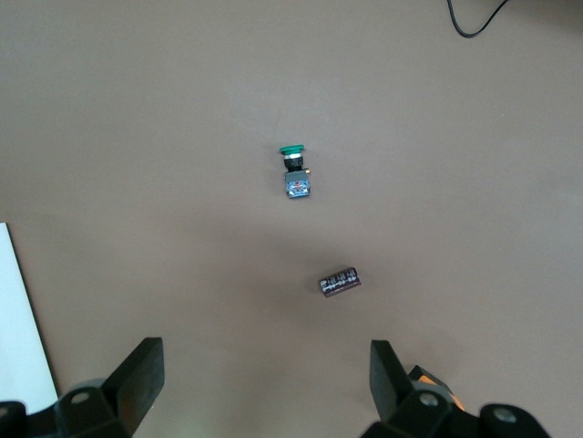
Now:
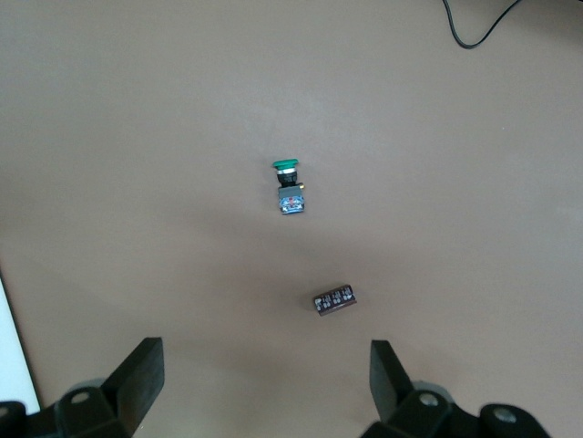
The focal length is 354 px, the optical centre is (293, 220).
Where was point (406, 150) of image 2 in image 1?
[409, 136]
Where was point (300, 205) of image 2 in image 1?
[306, 189]
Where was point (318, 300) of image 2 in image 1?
[323, 282]
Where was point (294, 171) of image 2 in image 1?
[300, 156]
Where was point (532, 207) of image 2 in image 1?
[531, 191]
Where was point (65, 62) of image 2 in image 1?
[80, 52]
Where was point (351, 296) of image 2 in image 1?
[355, 278]
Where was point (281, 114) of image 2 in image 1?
[288, 101]
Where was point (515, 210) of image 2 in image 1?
[515, 194]
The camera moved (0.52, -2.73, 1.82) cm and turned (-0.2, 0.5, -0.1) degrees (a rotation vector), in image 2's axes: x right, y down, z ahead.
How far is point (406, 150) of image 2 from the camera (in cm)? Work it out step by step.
Match in image 1: (409, 136)
Lens distortion: small
With the camera's turn undone = (409, 136) rotated by (0.2, -0.5, 0.1) degrees = (406, 135)
Disparity in y = 135 - 150 = -15 px
Pixels from centre = 135 - 220 = -85 px
Depth = (focal length * move down - pixels from centre * move ahead) / disparity = (354 * (-2.73) - (-85) * 1.82) / (-15) = (-966.42 - (-154.7)) / (-15) = -811.72 / (-15) = 54.1 cm
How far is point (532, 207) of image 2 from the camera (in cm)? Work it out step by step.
Match in image 1: (531, 191)
Lens distortion: small
With the camera's turn undone = (531, 191) rotated by (0.2, -0.5, 0.1) degrees = (527, 190)
Disparity in y = 190 - 207 = -17 px
Pixels from centre = 190 - 220 = -30 px
Depth = (focal length * move down - pixels from centre * move ahead) / disparity = (354 * (-2.73) - (-30) * 1.82) / (-17) = (-966.42 - (-54.6)) / (-17) = -911.82 / (-17) = 53.6 cm
